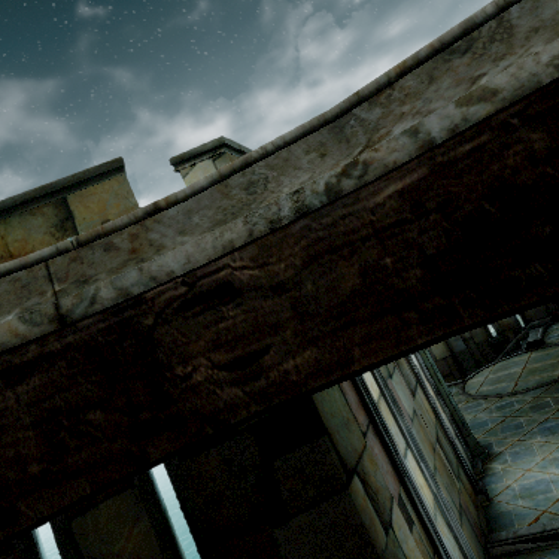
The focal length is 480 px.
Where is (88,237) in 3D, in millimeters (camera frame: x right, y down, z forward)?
(-561, -124, 1327)

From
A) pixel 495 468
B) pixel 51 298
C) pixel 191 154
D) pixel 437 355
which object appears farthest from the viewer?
pixel 437 355

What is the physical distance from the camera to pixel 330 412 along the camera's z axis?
14.3ft

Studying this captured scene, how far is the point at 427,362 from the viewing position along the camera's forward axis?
10.2 metres

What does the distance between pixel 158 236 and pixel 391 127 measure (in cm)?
70

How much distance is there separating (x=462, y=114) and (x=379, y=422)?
15.3 ft

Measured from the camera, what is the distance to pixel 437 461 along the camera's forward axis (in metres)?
7.04

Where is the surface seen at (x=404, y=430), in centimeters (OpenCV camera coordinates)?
(139, 170, 600)

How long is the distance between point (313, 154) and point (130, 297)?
0.64m

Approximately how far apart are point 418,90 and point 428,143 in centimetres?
19

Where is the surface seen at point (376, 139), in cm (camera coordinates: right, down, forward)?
(24, -37, 126)

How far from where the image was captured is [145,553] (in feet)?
12.0

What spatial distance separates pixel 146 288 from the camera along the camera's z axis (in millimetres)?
1242

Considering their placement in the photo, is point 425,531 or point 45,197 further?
point 425,531

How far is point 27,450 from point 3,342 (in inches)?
10.8

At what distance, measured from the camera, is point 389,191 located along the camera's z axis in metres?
1.24

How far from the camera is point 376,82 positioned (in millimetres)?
1257

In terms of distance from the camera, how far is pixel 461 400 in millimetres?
13895

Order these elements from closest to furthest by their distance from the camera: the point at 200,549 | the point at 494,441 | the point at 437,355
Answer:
1. the point at 200,549
2. the point at 494,441
3. the point at 437,355

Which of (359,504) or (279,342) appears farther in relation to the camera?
(359,504)

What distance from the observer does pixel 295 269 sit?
1.28m

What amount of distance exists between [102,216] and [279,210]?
10.4 ft

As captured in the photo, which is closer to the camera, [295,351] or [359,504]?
[295,351]
